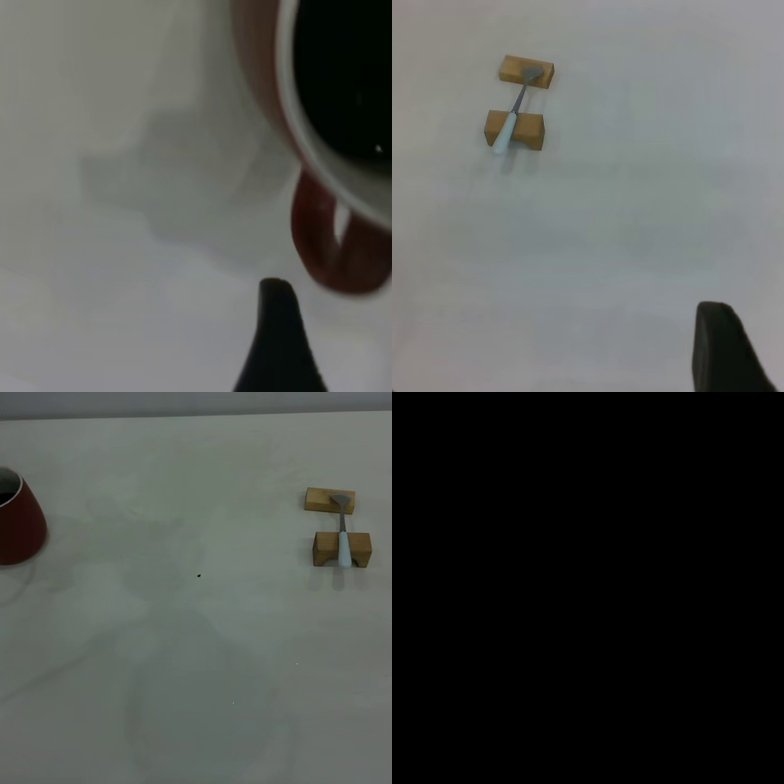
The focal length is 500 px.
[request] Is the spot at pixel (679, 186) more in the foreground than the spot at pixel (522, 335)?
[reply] no
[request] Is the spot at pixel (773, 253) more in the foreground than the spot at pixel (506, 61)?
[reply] yes
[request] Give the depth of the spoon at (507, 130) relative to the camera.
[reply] ~53.5 cm
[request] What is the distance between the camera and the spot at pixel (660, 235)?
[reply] ~51.9 cm
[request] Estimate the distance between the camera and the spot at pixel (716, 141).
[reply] ~57.9 cm
